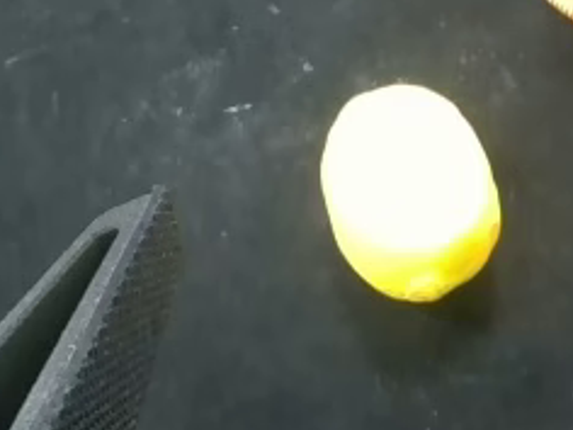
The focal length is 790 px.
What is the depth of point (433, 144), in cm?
27.5
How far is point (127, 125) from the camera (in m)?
0.340
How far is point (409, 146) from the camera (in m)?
0.275
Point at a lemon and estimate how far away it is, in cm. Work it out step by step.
Position in the image: (413, 205)
Edge pixels: (375, 90), (443, 295)
Size in pixels = sqrt((443 - 375)^2 + (295 - 90)^2) = 216 px
True size ≈ 7.9 cm
Depth = focal length * true size / size in pixels = 790 * 7.9 / 216 = 28.9 cm
